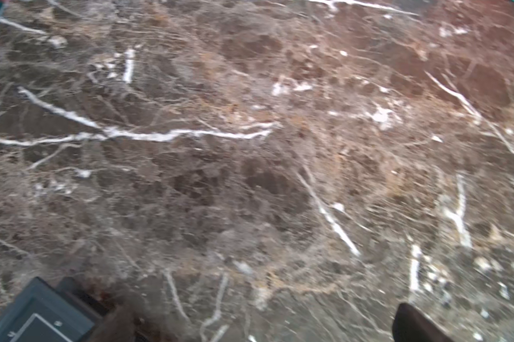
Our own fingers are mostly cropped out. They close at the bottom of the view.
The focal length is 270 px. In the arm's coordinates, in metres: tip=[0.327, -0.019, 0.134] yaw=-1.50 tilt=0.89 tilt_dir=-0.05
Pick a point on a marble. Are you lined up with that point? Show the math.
Marble: at (280, 136)
Where the gripper would land if lowered straight down: (234, 304)
Error right in the image: about 0.040 m
Error up in the image: about 0.140 m
Image right, in the arm's axes = (cos(yaw), sin(yaw)) = (cos(-1.50), sin(-1.50)) = (0.071, -0.997)
Image up, in the arm's axes = (-sin(yaw), cos(yaw)) = (0.997, 0.071)
Move = error right * image right + error up * image up = 0.040 * (0.071, -0.997) + 0.140 * (0.997, 0.071) = (0.142, -0.030) m
Goal = tip + move = (0.327, -0.019) + (0.142, -0.030) = (0.469, -0.049) m
Length of the move = sqrt(0.142^2 + (-0.030)^2) = 0.145 m
Lined up (within 0.02 m)? 0.145 >= 0.02, so no
